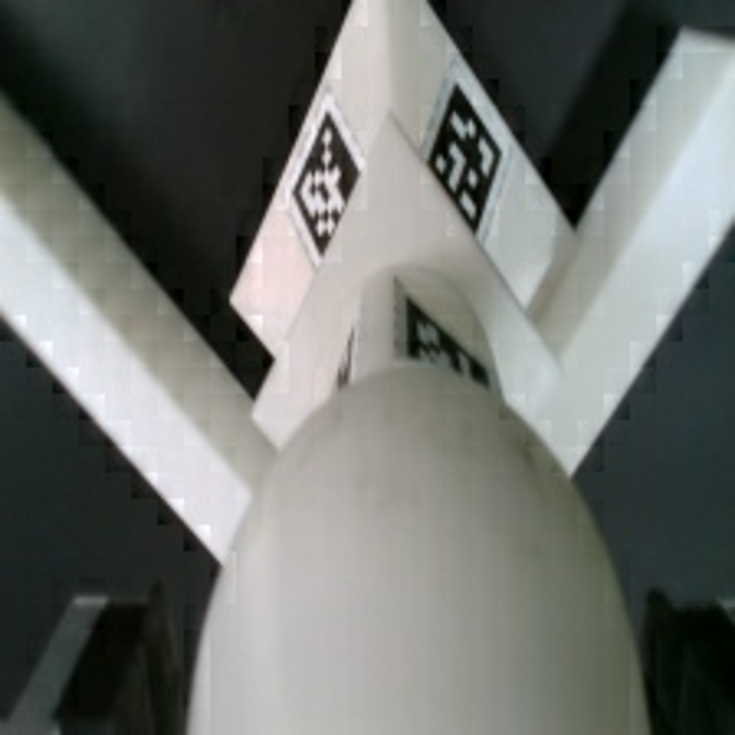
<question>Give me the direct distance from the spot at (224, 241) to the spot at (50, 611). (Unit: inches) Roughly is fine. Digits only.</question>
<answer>5</answer>
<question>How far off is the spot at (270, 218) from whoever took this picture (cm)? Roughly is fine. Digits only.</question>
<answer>18</answer>
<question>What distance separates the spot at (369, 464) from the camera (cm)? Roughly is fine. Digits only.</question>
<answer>6</answer>
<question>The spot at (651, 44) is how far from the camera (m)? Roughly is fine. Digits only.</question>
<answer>0.17</answer>
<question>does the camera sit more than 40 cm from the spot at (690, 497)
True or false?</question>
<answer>False</answer>
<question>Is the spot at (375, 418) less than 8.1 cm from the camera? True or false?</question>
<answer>True</answer>
